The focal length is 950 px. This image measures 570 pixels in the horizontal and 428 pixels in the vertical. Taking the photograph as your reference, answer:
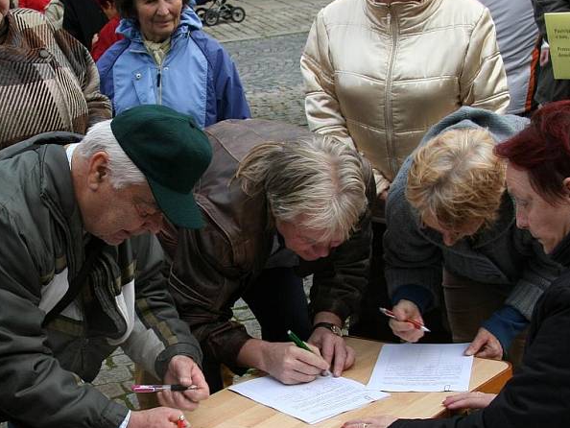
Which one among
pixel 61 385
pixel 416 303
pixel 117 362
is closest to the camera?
pixel 61 385

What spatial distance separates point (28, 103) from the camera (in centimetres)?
321

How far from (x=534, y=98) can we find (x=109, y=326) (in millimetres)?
2243

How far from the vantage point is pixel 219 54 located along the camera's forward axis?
13.0 ft

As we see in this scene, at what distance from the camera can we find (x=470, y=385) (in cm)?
275

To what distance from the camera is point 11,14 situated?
3.36 m

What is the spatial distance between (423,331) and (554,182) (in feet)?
3.28

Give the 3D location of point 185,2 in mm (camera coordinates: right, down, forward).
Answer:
(-422, -899, 4034)

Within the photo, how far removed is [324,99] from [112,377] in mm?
1636

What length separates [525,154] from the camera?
2.26 metres

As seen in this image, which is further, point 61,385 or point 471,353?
point 471,353

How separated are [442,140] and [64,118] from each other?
131 cm

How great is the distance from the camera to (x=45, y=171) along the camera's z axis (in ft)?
7.55

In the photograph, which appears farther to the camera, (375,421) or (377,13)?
(377,13)

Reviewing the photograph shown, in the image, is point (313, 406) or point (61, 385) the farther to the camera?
point (313, 406)

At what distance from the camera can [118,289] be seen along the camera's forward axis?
8.30ft

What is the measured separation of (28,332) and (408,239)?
1.43 meters

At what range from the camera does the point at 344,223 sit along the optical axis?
112 inches

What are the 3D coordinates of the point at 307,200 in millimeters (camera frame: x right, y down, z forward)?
(66, -41, 2793)

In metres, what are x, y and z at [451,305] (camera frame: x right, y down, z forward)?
(0.59, 0.33, 3.39)

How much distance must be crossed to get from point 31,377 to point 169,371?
1.83 feet

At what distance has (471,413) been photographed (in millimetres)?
2488

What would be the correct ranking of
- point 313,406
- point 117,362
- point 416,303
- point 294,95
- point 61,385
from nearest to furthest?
point 61,385 < point 313,406 < point 416,303 < point 117,362 < point 294,95
